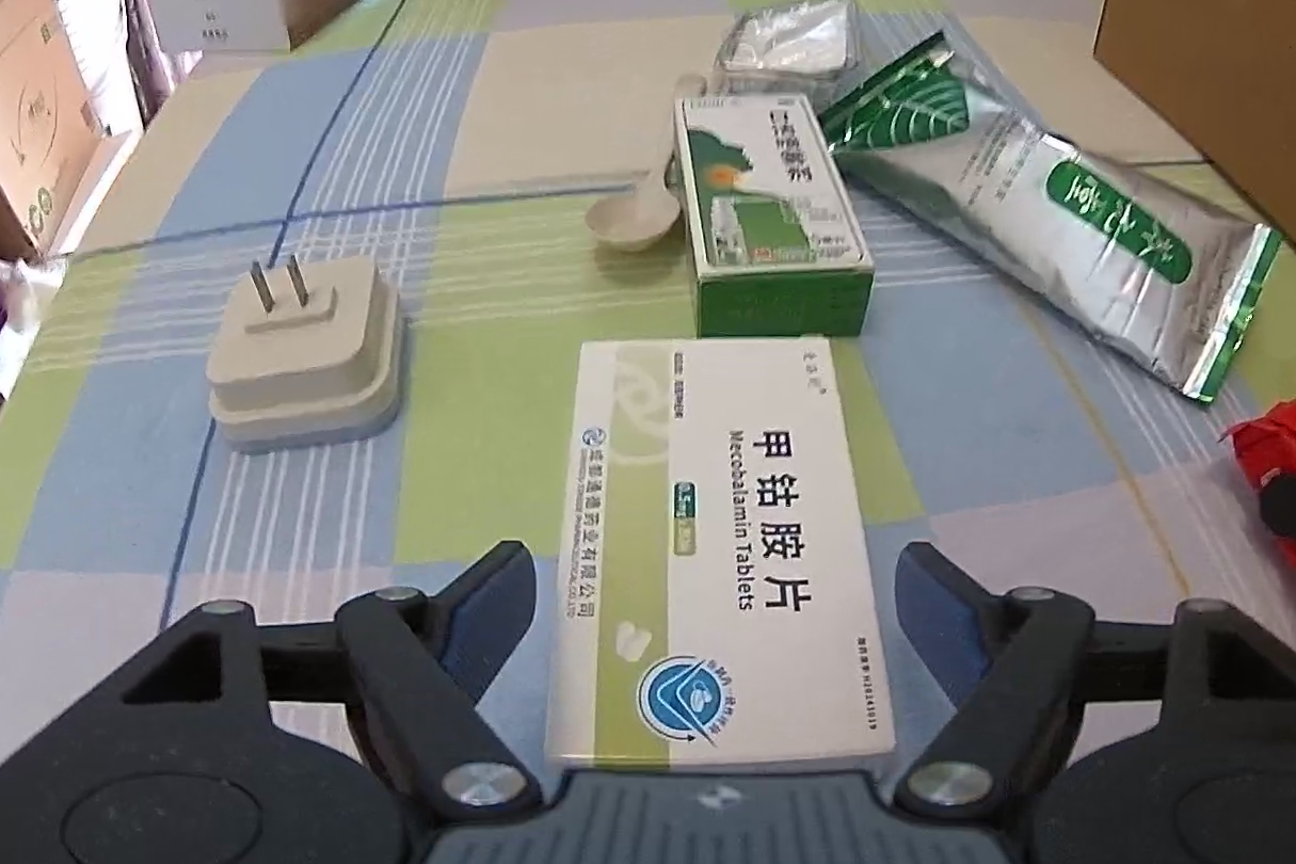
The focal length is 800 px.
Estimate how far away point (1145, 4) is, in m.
0.37
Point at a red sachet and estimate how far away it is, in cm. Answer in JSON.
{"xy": [1294, 437], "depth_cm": 19.0}
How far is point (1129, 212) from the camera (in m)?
0.25
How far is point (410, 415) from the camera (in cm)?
23.4
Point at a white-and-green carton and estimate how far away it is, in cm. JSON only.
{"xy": [719, 635], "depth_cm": 13.5}
